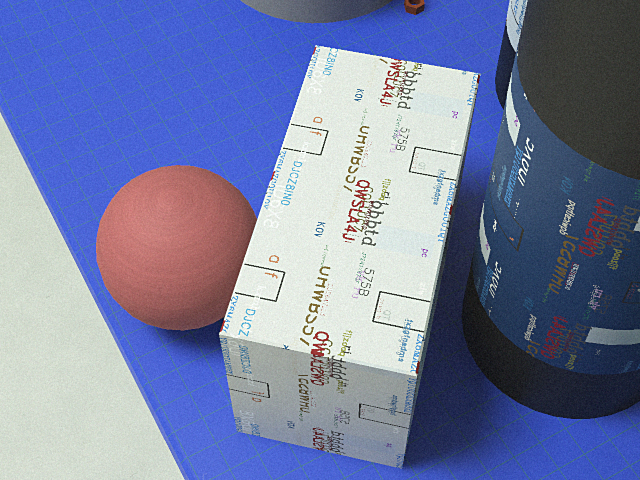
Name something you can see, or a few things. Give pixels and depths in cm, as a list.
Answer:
- ball [174,246]: 38.7 cm
- box [349,256]: 36.0 cm

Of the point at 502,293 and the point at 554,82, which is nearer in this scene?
the point at 554,82

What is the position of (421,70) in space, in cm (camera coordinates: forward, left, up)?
(40.8, -4.0, 6.7)

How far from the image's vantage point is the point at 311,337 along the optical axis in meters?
0.342

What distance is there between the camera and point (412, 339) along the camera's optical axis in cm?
34.2

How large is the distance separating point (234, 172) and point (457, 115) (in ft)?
0.423

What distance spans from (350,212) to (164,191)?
0.075 metres

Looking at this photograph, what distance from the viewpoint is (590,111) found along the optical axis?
0.277 metres

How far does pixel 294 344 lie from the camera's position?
34.1 cm

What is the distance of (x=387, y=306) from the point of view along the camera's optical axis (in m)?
0.349

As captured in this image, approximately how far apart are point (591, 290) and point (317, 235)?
9.5 cm

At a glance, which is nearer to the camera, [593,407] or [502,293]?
[502,293]

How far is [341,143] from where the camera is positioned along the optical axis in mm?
388

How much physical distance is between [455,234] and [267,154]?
9.7 cm

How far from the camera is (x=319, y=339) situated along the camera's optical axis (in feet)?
1.122

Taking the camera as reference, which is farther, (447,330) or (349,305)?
(447,330)

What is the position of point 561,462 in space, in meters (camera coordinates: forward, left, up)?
(0.404, -0.094, -0.087)

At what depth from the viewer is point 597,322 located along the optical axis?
1.149ft
